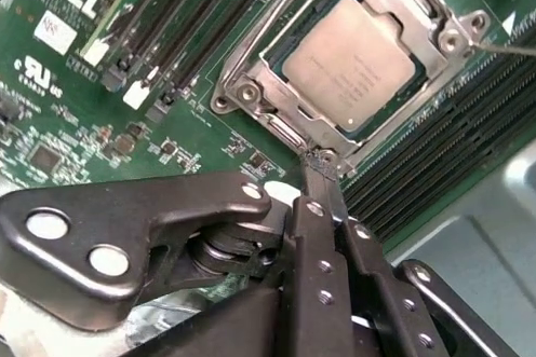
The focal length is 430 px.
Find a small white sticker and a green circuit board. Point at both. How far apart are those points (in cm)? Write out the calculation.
Small white sticker: pixel (52, 27), depth ≈ 16.6 cm
Green circuit board: pixel (72, 95), depth ≈ 18.1 cm
Offset across the image ≈ 2.3 cm
Depth offset = 18.1 - 16.6 = 1.5 cm
Distance = √(offset across the image² + depth offset²) = √(2.3² + 1.5²) = 2.7 cm
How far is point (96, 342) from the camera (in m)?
0.07
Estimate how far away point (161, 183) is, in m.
0.10
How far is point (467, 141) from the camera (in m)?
0.20
